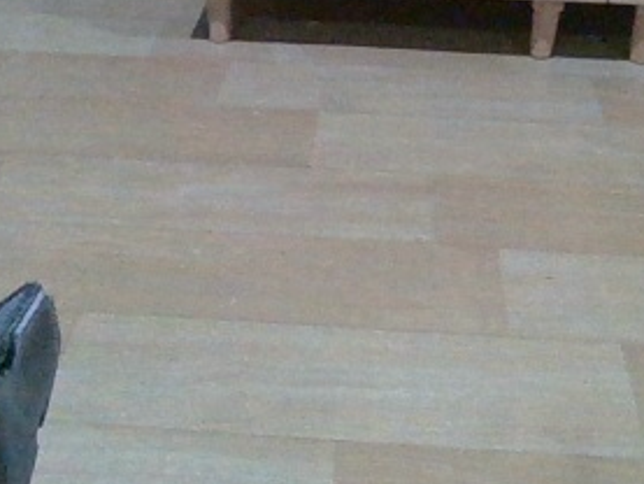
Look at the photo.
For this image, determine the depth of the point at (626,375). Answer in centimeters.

80.0cm.

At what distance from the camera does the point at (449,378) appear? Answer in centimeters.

79.9cm.

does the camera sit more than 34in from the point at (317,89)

Yes.

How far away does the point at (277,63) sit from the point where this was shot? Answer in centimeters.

124.0cm.

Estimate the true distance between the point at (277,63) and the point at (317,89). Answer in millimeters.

91mm.

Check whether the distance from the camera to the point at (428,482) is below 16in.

No.

